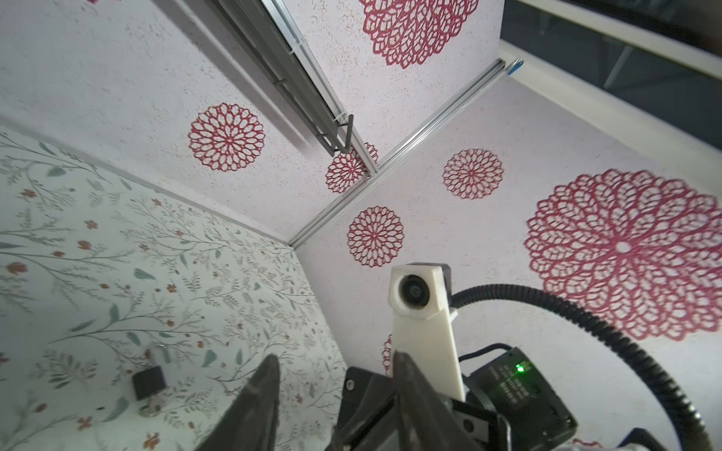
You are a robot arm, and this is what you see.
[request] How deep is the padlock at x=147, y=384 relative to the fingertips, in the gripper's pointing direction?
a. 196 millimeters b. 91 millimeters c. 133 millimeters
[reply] c
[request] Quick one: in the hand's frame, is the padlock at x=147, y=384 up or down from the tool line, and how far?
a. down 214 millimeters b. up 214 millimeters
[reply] a
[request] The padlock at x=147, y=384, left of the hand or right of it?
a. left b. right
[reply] a
